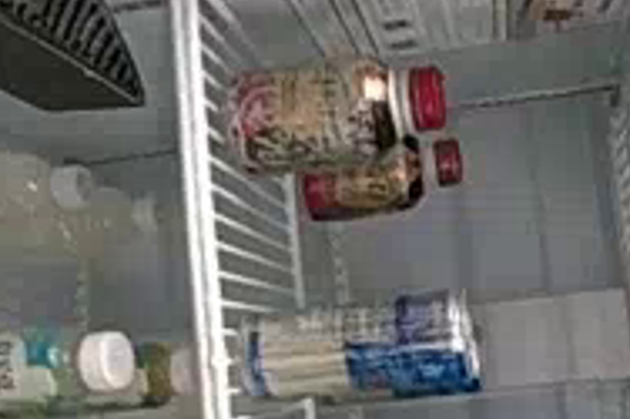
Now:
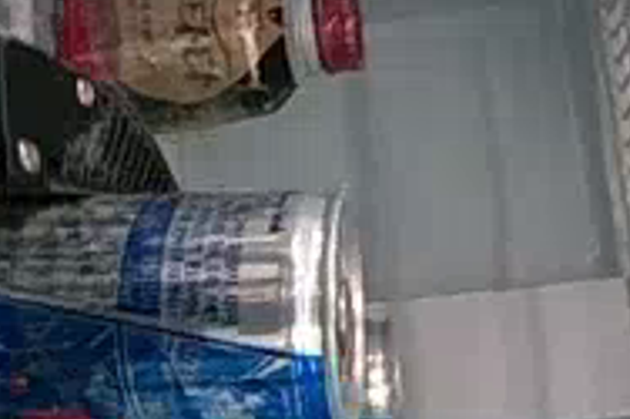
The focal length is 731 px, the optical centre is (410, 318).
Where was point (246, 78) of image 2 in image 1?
[401, 196]
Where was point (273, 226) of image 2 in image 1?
[441, 308]
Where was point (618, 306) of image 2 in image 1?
[618, 307]
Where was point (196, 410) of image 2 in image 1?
[424, 374]
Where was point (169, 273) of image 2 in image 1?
[415, 329]
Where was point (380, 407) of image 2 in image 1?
[475, 370]
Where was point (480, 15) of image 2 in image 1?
[531, 116]
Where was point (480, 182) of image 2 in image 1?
[532, 226]
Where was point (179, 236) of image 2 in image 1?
[416, 315]
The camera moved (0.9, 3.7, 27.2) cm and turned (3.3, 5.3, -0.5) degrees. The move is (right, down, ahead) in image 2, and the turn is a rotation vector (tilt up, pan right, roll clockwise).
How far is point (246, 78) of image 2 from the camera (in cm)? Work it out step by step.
Same point in image 1: (401, 196)
Lens distortion: small
With the camera's turn undone = (401, 196) rotated by (-3.3, -5.3, 0.5) degrees = (334, 238)
Disparity in y = 238 − 78 = 160 px
Pixels from centre = 238 − 318 = -80 px
Depth = (focal length × move down − pixels from centre × move ahead) ÷ disparity = (731 × 3.7 − (-80) × 27.2) ÷ 160 = (2704.7 − (-2176)) ÷ 160 = 4880.7 ÷ 160 = 30.5 cm
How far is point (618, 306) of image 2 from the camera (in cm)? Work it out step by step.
Same point in image 1: (618, 307)
Lens distortion: small
With the camera's turn undone = (618, 307) rotated by (-3.3, -5.3, 0.5) degrees = (547, 350)
Disparity in x = 547 − 618 = -71 px
Pixels from centre = 547 − 410 = 137 px
Depth = (focal length × move right − pixels from centre × move ahead) ÷ disparity = (731 × 0.9 − 137 × 27.2) ÷ (-71) = (657.9 − 3726.4) ÷ (-71) = -3068.5 ÷ (-71) = 43.2 cm
